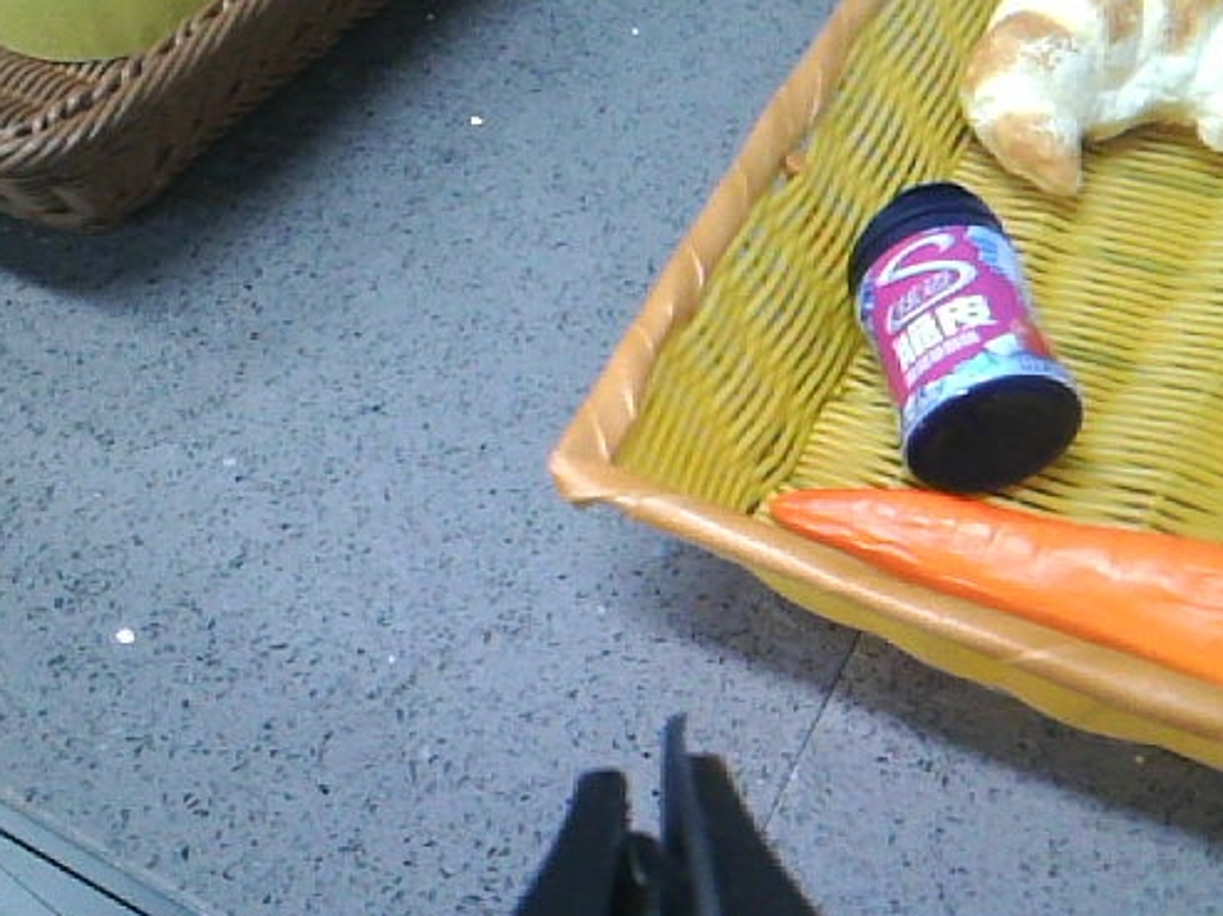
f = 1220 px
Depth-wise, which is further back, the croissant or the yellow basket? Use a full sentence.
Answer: Ranking the croissant and the yellow basket by depth, the farther comes out as the croissant.
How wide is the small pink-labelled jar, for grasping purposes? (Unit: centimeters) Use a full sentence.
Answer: To grasp the small pink-labelled jar, the gripper must open about 4.1 centimeters.
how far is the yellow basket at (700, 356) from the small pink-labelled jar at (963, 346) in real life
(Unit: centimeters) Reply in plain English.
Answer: Straight-line distance, the small pink-labelled jar to the yellow basket: 6.9 centimeters.
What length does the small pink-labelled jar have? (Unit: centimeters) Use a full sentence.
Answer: The longest measurement of the small pink-labelled jar is around 8.7 centimeters.
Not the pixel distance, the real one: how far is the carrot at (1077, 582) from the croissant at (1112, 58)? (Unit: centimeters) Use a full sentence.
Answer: The estimated distance from the croissant to the carrot is 21.1 centimeters.
